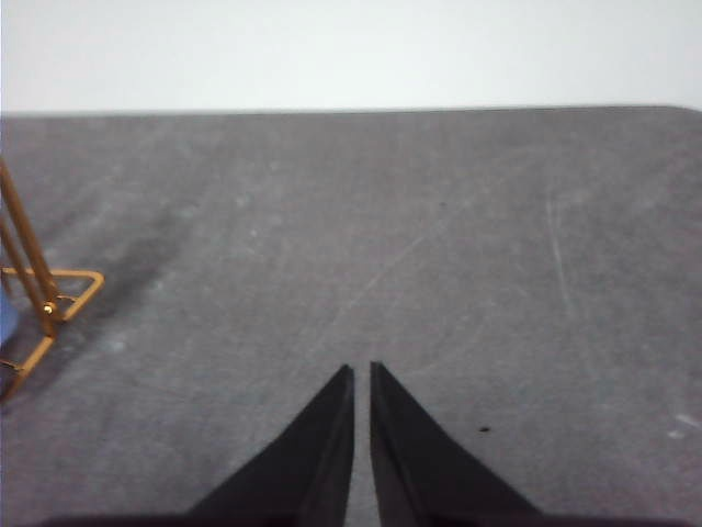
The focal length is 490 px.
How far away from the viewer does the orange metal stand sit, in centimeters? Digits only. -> 30.3
